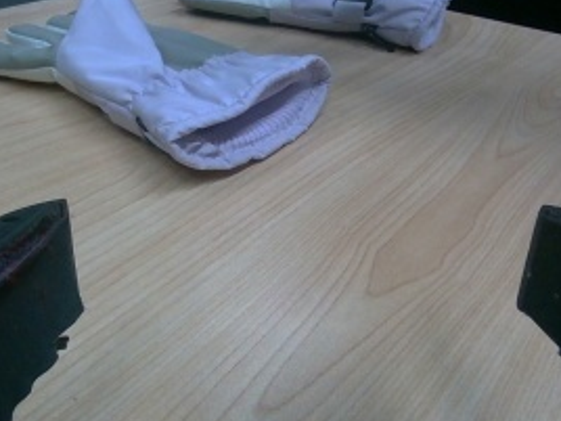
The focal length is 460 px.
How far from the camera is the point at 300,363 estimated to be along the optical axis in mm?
145

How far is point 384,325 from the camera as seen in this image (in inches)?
6.22

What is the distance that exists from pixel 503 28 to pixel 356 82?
19.4 centimetres

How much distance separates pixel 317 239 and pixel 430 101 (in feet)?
0.514

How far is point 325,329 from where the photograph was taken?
0.155 meters

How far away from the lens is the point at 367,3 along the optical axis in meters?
0.363

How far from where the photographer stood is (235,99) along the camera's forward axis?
0.225 meters

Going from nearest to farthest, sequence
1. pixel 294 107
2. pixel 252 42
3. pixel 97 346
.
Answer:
pixel 97 346, pixel 294 107, pixel 252 42

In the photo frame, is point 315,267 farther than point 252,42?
No

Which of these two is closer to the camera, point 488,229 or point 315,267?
point 315,267

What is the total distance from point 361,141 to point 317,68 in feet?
0.158

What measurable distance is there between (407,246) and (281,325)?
66 mm

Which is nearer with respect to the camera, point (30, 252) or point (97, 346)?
point (30, 252)

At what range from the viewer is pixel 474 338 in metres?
0.155

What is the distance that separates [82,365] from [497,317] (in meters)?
0.140

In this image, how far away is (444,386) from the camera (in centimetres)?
14.1

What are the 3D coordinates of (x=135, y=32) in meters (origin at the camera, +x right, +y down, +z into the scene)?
(-0.087, -0.106, 0.264)

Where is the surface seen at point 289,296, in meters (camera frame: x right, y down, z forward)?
(0.003, 0.031, 0.166)

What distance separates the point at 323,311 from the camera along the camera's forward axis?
0.162 metres

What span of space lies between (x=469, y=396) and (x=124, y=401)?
10.2 cm

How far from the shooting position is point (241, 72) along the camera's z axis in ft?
0.826

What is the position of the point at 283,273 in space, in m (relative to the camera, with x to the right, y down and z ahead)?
(0.001, 0.024, 0.175)

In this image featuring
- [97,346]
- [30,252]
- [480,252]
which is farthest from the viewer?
[480,252]
